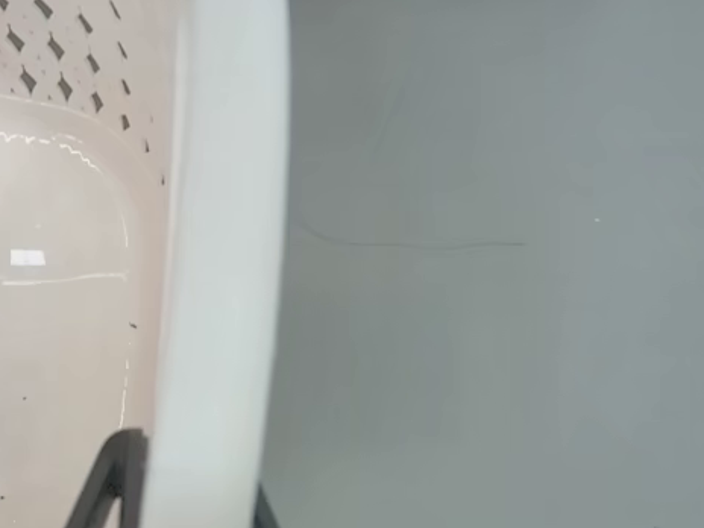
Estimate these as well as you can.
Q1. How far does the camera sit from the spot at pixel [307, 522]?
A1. 20.8 cm

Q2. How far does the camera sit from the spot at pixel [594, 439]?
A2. 22.2 cm

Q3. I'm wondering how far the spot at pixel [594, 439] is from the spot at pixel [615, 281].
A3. 4.4 cm

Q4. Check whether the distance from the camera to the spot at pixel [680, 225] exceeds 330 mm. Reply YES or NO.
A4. NO

